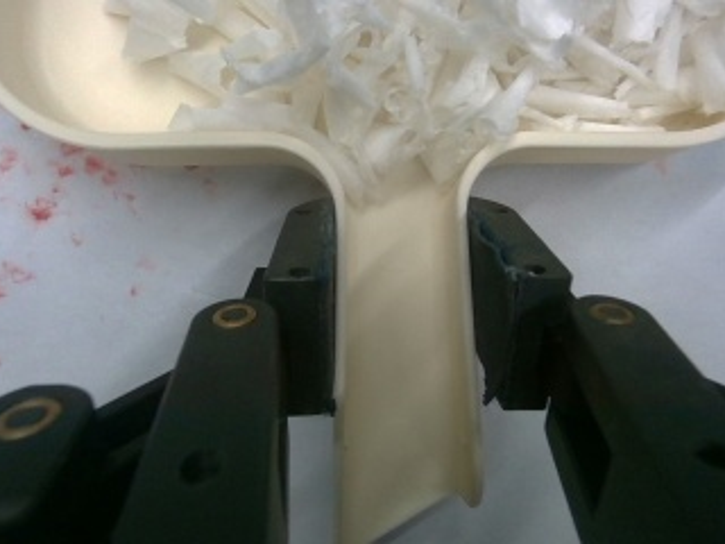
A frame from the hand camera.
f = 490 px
farther target (the spot at pixel <581, 477>, the spot at pixel <368, 96>): spot at pixel <368, 96>
the spot at pixel <479, 236> or the spot at pixel <680, 320> nearer camera: spot at pixel <479, 236>
measured depth of the spot at pixel <82, 125> (centimeters): 10.5
the spot at pixel <531, 508> camera distance (centimeters): 11.2
the spot at pixel <529, 87> z-depth (centimeters): 9.6
